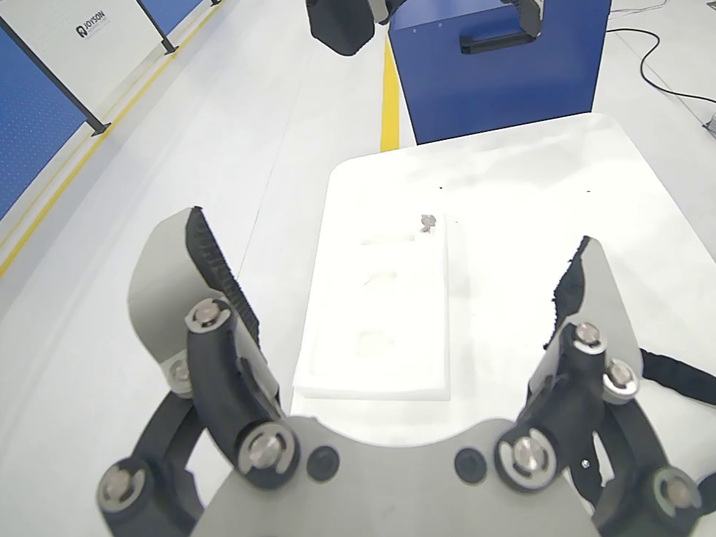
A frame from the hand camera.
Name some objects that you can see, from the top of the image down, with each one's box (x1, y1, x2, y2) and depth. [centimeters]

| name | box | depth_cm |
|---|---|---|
| small grey metal part | [186, 298, 230, 333] | 8.0 |
| small grey metal part | [603, 358, 640, 402] | 7.5 |
| small grey metal part | [498, 428, 557, 490] | 5.6 |
| small grey metal part | [652, 467, 702, 517] | 5.9 |

